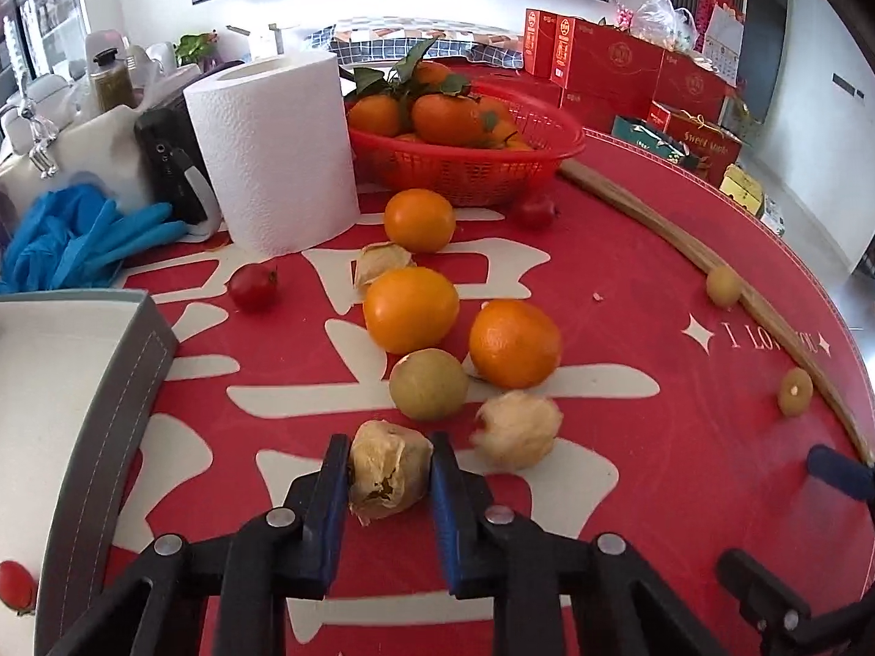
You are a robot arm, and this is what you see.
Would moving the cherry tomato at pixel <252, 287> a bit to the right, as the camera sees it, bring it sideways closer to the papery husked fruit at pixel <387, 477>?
yes
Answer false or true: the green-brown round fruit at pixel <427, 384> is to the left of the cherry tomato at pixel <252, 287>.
false
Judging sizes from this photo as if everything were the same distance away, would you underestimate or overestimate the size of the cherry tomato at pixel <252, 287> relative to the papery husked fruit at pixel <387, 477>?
underestimate
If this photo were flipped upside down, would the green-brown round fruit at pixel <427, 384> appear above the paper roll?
yes
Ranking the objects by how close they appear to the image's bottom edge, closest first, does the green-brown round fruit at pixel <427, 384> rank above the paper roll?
yes
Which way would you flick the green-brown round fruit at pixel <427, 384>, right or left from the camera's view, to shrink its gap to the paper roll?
left
